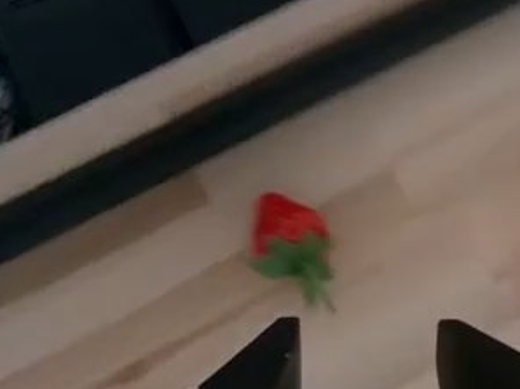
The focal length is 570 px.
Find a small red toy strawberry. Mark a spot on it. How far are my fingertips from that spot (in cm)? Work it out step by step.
Where the fingertips would meet: pixel (372, 349), depth ≈ 11.0 cm
Small red toy strawberry: pixel (290, 245), depth ≈ 22.1 cm
Forward = object depth - fingertip depth = 22.1 - 11.0 = 11.1 cm
Right of the fingertips ≈ -2.2 cm
Down from the fingertips ≈ -2.1 cm
Distance = sqrt(forward^2 + right^2 + down^2) = sqrt(11.1^2 + (-2.2)^2 + (-2.1)^2) = 11.5 cm
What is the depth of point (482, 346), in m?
0.091
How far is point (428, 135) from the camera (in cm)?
25.3
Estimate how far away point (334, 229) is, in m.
0.251
